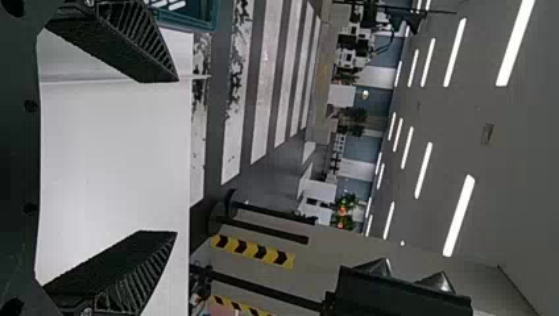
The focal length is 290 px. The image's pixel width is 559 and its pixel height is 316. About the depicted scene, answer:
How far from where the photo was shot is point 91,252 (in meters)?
0.439

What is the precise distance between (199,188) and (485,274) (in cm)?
266.6

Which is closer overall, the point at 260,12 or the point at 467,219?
the point at 260,12

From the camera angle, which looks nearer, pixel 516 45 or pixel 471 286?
pixel 471 286

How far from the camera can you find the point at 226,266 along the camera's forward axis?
268.5 cm

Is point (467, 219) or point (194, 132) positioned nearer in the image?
point (194, 132)

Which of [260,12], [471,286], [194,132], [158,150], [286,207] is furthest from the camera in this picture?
[286,207]

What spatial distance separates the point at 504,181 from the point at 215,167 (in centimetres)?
294.9

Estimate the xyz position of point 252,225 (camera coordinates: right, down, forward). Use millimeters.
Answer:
(-241, 614, 2534)

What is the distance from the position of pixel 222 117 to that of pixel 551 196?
2742 mm

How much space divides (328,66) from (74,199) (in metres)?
7.281

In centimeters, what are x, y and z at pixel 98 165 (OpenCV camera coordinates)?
(-26.8, 1.3, 42.0)

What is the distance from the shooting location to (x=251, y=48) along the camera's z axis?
273.7cm

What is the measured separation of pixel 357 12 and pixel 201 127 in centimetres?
765.7

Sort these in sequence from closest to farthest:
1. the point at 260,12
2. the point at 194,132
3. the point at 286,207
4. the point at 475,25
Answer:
the point at 194,132
the point at 260,12
the point at 475,25
the point at 286,207

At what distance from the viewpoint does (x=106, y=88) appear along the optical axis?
40.7 cm

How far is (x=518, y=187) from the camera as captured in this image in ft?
8.835

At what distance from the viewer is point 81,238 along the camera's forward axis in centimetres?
41.7

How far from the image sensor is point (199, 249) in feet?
8.200

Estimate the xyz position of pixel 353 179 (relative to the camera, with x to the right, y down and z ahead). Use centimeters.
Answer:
(400.9, 124.9, 1543.9)

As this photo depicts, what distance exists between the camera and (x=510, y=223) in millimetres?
2702

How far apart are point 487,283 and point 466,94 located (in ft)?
10.378

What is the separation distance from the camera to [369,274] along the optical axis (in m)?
1.659
